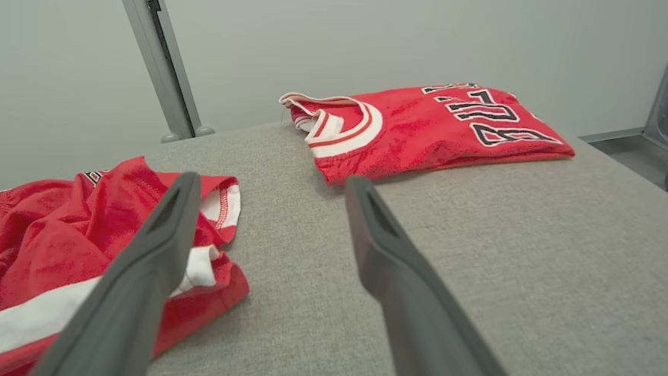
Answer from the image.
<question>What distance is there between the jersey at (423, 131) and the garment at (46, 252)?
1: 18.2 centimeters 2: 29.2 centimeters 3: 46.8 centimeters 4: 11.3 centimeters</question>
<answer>2</answer>
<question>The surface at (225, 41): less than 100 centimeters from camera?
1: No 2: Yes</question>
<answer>2</answer>
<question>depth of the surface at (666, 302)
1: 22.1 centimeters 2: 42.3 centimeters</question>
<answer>1</answer>
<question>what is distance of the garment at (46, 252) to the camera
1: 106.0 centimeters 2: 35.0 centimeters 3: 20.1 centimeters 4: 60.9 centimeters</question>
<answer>3</answer>
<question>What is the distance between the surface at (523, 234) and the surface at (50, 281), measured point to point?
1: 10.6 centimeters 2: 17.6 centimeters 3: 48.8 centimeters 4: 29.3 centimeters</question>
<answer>4</answer>
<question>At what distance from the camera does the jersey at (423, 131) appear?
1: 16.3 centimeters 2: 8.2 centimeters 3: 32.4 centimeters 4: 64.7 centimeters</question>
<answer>3</answer>
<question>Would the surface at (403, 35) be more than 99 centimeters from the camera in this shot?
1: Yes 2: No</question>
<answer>2</answer>
